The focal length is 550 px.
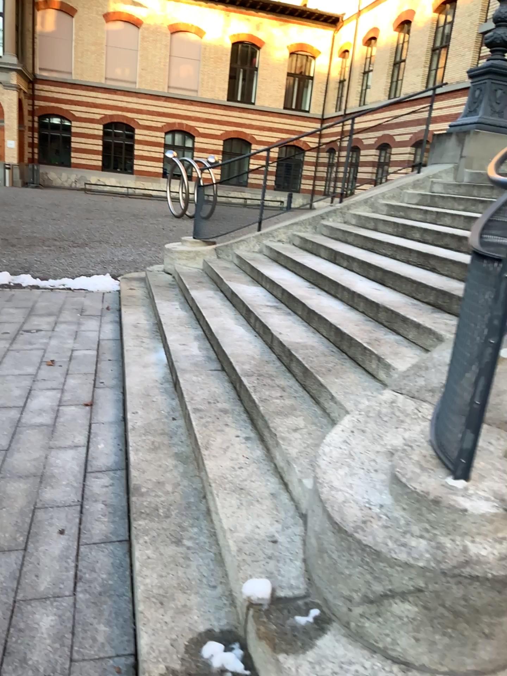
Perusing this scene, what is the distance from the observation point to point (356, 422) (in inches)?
88.7

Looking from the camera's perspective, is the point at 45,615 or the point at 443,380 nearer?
the point at 443,380

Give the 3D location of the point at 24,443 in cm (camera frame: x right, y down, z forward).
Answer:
(-131, 65, 318)

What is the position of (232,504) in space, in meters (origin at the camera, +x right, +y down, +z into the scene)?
(-0.08, 0.71, 2.25)

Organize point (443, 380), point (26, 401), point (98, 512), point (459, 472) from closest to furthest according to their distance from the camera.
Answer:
point (459, 472) < point (443, 380) < point (98, 512) < point (26, 401)

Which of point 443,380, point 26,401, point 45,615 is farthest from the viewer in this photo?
point 26,401

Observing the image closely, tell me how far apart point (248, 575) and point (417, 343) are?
5.53 feet

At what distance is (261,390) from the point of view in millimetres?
3062

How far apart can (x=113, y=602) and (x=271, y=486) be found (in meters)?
0.77

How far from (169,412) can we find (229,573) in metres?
1.47

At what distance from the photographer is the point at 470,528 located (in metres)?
1.57

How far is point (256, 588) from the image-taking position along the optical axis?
175 cm

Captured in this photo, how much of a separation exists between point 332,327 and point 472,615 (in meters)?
2.29

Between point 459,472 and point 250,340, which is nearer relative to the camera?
point 459,472

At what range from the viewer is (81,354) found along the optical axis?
4609 millimetres

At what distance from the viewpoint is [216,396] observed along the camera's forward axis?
327 cm

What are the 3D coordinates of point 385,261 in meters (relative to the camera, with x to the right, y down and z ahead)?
(1.09, -0.57, 4.54)

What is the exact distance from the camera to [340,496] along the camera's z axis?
5.82ft

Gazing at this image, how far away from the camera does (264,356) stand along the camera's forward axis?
3.62m

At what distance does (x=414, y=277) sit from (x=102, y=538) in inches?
105

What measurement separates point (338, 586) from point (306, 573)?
0.73ft

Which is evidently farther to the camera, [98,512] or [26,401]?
[26,401]

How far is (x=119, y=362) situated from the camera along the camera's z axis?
456cm
